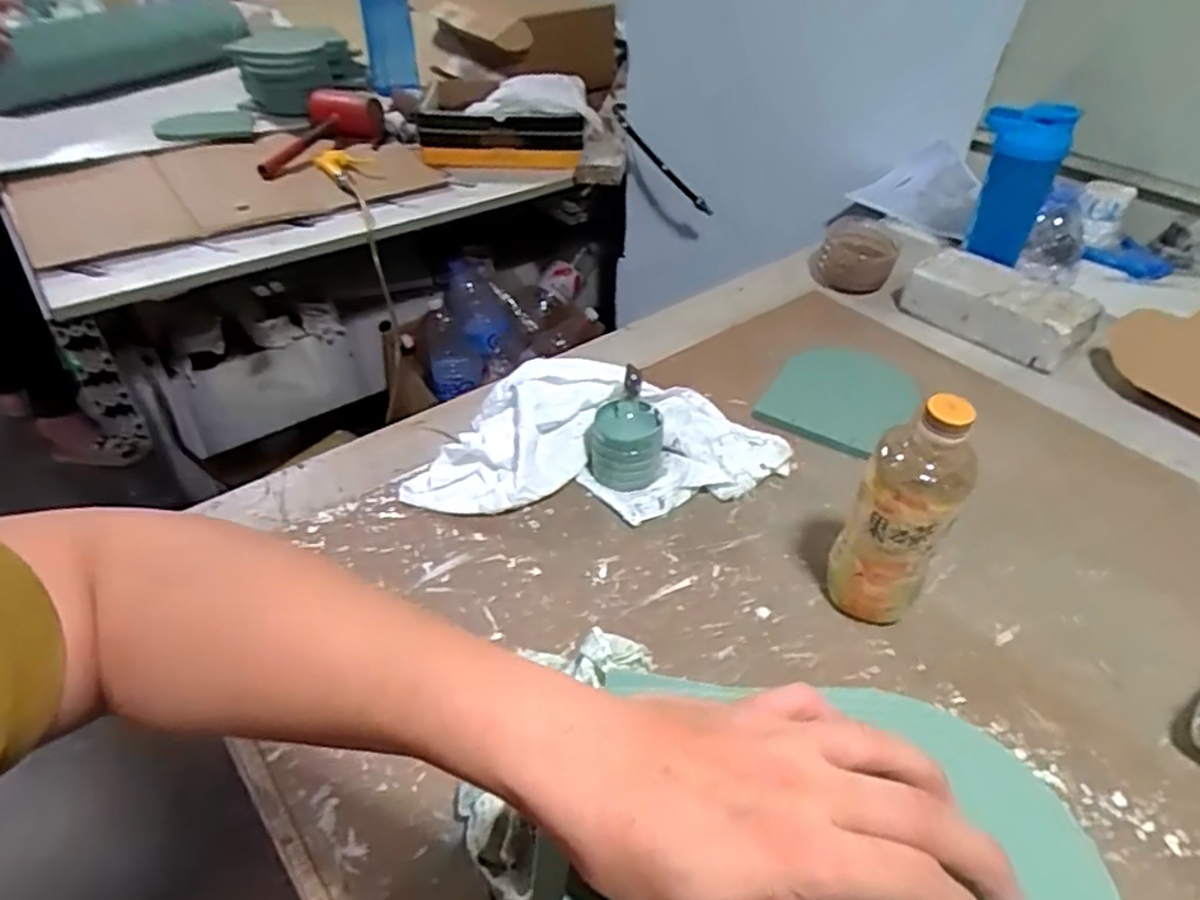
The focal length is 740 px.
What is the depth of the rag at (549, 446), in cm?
71.6
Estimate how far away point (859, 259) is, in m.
0.988
